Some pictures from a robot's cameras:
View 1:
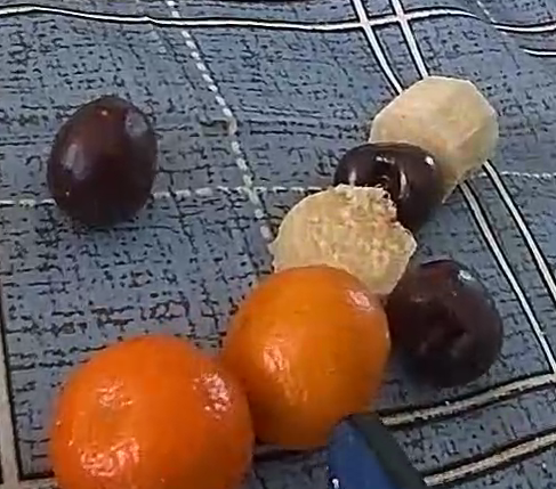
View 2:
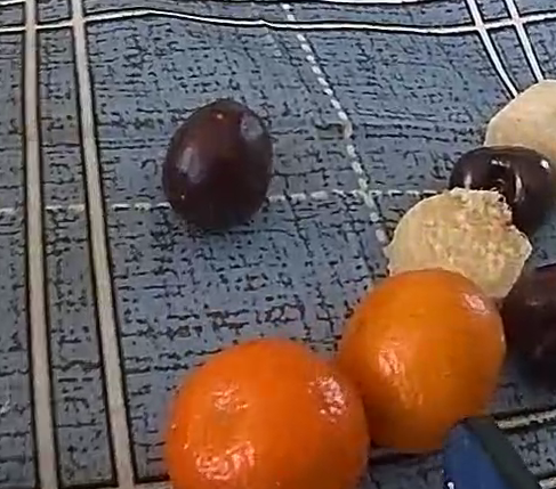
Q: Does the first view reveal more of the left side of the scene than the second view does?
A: no
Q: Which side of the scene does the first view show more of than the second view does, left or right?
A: right
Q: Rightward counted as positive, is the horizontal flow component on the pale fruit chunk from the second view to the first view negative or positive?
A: negative
